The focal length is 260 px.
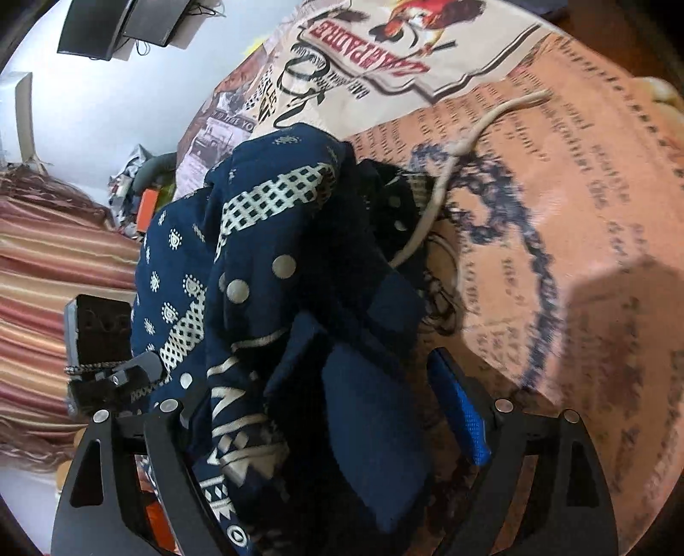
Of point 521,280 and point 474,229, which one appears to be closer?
point 521,280

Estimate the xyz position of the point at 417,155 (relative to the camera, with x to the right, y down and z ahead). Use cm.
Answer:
(5.2, -8.0, 14.4)

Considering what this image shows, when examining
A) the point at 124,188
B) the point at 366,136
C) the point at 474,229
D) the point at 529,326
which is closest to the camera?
the point at 529,326

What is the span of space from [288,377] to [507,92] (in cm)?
19.2

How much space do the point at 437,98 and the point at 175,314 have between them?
0.714 ft

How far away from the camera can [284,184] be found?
0.088 meters

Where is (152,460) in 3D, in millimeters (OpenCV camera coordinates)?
(-47, 46, 44)

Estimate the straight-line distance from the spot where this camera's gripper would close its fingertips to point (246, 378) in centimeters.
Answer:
6.0

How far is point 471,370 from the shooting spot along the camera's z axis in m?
0.109

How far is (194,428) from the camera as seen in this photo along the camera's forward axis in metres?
0.067

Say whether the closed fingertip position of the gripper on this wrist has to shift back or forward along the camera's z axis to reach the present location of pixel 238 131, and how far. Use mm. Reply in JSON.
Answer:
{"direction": "forward", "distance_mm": 327}

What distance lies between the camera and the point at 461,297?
0.391ft

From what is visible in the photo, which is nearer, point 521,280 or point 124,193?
point 521,280

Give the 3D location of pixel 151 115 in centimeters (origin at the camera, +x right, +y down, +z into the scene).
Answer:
(-111.1, -102.6, 106.7)

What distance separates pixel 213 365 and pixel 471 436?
8.7cm

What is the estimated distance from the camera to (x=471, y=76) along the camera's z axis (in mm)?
128

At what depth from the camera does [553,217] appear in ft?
0.265

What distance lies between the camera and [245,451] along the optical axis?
61 mm

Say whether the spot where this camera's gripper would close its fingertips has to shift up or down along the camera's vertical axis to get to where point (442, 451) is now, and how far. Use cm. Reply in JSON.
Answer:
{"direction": "down", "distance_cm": 4.6}

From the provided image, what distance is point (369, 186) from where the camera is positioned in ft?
0.445

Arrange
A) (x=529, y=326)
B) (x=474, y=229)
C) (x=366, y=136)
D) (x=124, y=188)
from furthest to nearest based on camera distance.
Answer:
(x=124, y=188) > (x=366, y=136) > (x=474, y=229) > (x=529, y=326)

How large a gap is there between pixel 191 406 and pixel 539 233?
0.495 feet

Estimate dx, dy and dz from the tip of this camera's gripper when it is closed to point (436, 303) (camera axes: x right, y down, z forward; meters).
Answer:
(0.052, -0.026, 0.001)

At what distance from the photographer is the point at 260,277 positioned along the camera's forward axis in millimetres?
82

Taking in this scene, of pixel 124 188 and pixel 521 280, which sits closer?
pixel 521 280

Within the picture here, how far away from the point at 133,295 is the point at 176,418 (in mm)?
2014

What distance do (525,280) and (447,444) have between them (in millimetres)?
85
